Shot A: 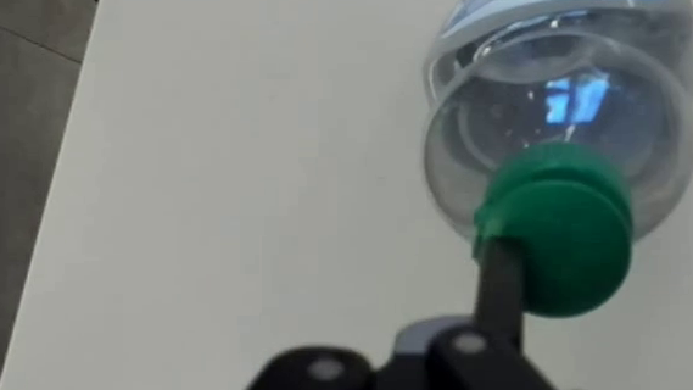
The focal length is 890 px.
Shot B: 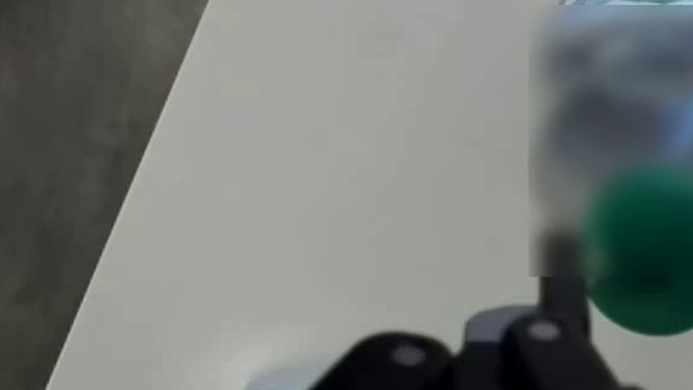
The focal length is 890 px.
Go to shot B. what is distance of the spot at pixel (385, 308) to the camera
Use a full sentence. In camera coordinates, the spot at pixel (385, 308) has a depth of 0.488m.
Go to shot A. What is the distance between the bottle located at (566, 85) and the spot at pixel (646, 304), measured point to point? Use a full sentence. Measured in 3D, the distance from the bottle located at (566, 85) to the spot at pixel (646, 304) is 0.255m.
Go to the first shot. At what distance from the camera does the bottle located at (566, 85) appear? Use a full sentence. The range from the camera to the bottle located at (566, 85) is 0.199m.
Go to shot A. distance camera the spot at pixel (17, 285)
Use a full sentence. From the lens, the spot at pixel (17, 285) is about 1.633m away.
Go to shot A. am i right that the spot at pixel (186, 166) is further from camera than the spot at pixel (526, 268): yes
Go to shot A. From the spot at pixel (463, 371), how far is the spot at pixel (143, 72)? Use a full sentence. A straight line from the spot at pixel (463, 371) to the spot at pixel (143, 72) would be 0.340m long.
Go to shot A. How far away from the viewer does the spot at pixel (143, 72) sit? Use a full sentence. Measured from the camera, the spot at pixel (143, 72) is 0.429m away.
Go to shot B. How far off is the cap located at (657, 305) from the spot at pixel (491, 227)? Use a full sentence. The segment joining the spot at pixel (491, 227) and the cap located at (657, 305) has a length of 0.277m.
